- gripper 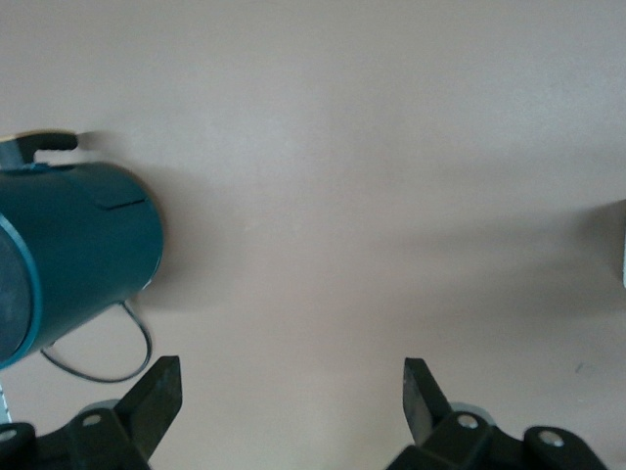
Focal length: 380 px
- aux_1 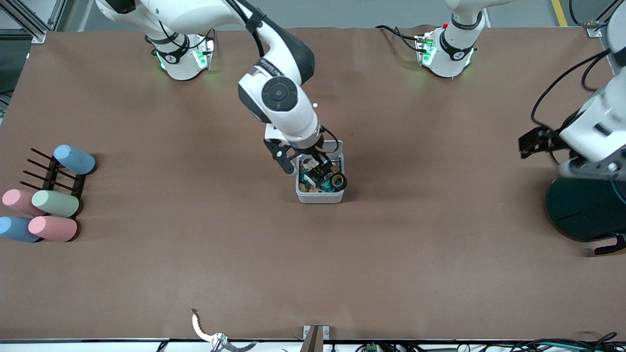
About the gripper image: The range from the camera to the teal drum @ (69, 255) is 418 millimeters.
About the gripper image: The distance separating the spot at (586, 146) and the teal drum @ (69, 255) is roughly 675 millimeters.
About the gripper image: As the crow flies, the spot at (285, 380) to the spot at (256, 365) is 57 millimeters.
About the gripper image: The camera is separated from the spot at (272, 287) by 622 millimeters.
